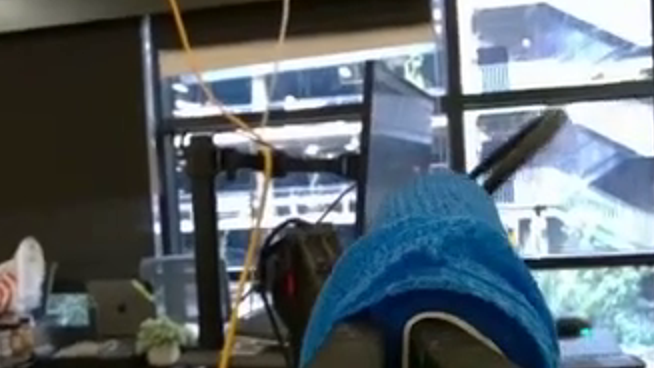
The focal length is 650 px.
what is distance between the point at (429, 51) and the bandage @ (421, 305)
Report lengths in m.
Around 3.40m.
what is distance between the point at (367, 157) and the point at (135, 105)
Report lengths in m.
Around 2.71m.
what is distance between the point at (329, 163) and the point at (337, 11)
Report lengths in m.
Around 2.31m.
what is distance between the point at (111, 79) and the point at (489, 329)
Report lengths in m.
Around 3.65m.
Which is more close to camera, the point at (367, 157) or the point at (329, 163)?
The point at (367, 157).
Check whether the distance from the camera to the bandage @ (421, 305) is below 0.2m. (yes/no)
Yes.
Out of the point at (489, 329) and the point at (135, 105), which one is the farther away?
The point at (135, 105).
